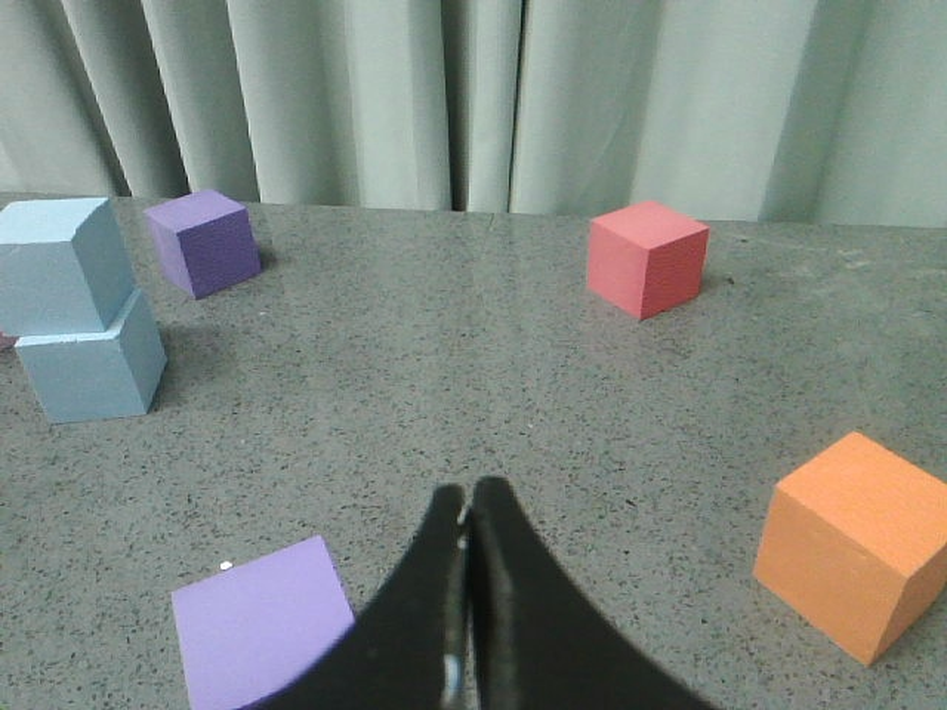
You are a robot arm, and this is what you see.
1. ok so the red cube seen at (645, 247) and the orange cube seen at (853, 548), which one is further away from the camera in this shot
The red cube.
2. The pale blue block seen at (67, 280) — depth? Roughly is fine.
Roughly 417 millimetres.
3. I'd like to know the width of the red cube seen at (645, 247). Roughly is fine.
Roughly 82 millimetres.
